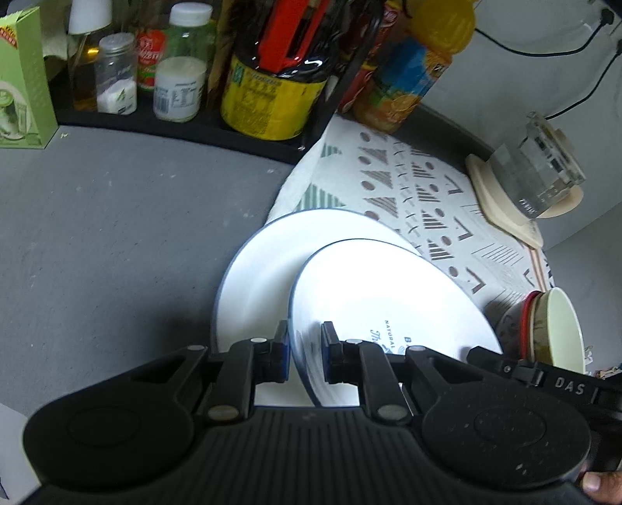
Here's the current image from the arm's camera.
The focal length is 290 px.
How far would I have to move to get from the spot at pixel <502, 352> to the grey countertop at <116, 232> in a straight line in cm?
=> Approximately 40.4cm.
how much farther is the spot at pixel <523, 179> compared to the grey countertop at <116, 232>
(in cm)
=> Approximately 16.3cm.
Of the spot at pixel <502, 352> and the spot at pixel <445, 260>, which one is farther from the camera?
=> The spot at pixel <445, 260>.
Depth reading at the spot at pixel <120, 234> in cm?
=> Approximately 21.4cm.
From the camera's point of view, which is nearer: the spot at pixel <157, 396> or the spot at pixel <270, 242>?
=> The spot at pixel <157, 396>.
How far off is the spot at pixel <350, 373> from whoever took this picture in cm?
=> Approximately 10.6cm.
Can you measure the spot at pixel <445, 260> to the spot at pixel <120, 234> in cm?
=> Approximately 36.6cm.
